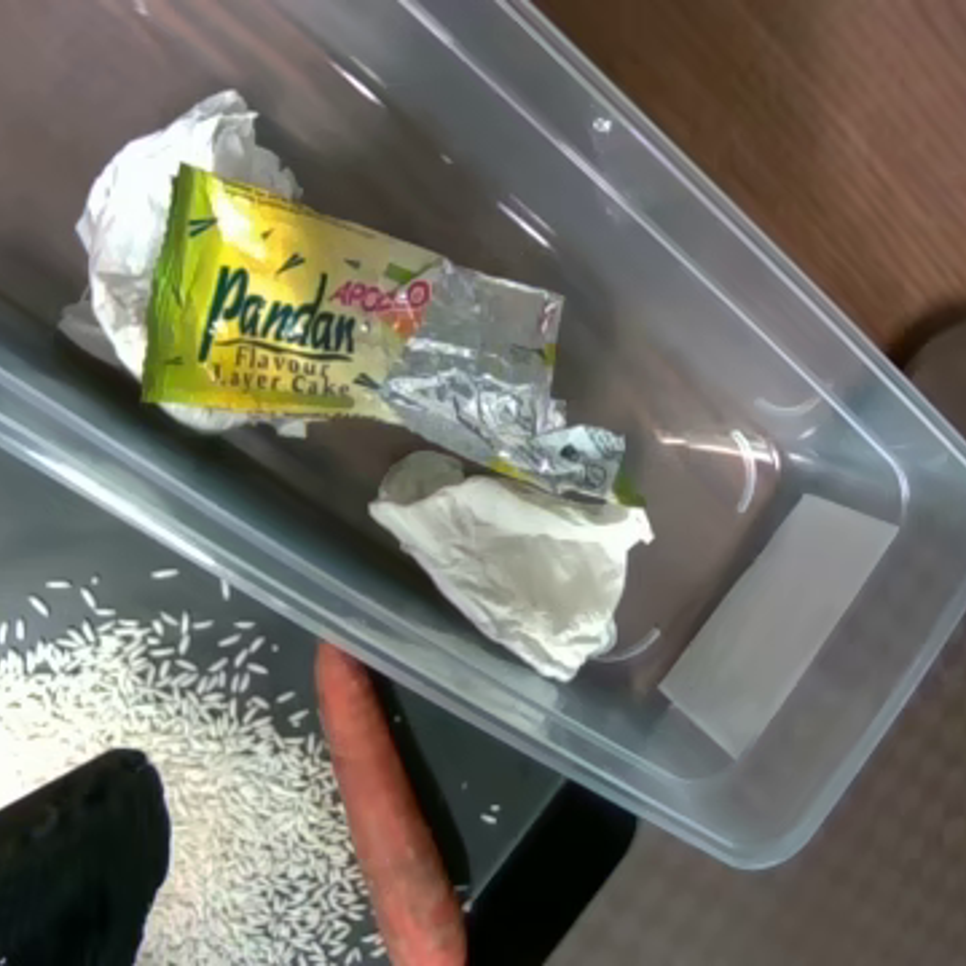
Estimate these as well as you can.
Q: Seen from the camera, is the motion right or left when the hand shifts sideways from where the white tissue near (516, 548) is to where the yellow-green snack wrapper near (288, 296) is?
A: Left
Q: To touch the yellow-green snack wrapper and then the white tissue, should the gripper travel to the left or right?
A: Right
